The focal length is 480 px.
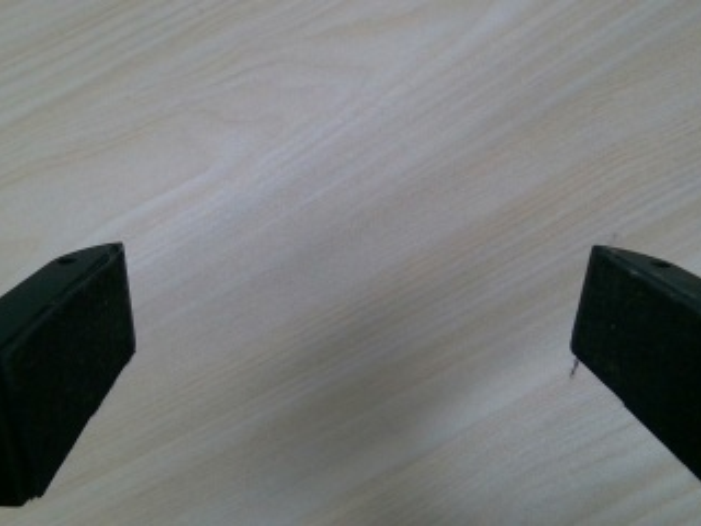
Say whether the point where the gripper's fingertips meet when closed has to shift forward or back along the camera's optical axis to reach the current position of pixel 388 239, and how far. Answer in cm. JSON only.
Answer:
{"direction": "forward", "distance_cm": 5.8}

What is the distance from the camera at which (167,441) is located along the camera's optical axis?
0.523ft

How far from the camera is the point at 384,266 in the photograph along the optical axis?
16.8 centimetres

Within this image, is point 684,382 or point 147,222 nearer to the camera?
point 684,382

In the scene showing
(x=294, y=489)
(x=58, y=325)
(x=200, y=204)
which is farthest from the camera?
(x=200, y=204)

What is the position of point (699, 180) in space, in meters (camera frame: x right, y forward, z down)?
(0.119, 0.169, -0.028)

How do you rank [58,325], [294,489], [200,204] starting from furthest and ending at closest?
1. [200,204]
2. [294,489]
3. [58,325]

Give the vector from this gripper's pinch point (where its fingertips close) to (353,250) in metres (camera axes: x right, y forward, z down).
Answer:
(-0.002, 0.057, -0.006)

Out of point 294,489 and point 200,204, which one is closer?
point 294,489

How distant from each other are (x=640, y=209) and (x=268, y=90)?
0.460ft

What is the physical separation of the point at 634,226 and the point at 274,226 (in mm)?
124

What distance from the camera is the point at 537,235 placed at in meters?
0.17

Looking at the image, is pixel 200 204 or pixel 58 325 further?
pixel 200 204

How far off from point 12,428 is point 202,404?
104 millimetres

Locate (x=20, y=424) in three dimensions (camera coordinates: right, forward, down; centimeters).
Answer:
(-4.5, 6.2, 2.2)

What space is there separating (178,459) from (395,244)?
4.14 inches

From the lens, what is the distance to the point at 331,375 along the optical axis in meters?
0.16

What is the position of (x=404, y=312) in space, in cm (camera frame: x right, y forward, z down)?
(1.8, 16.5, 1.7)

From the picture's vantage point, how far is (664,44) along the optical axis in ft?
0.59

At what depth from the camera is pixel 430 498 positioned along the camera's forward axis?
15.3 centimetres

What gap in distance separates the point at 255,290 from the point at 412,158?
0.07 metres

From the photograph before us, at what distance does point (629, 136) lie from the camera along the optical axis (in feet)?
0.57

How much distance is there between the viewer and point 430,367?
161 mm

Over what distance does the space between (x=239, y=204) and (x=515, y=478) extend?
0.430 feet

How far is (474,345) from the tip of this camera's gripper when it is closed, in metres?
0.07

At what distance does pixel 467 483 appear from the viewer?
15.3 centimetres

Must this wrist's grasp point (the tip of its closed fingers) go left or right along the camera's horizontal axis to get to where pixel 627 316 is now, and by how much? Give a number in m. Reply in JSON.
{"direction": "right", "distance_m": 0.045}
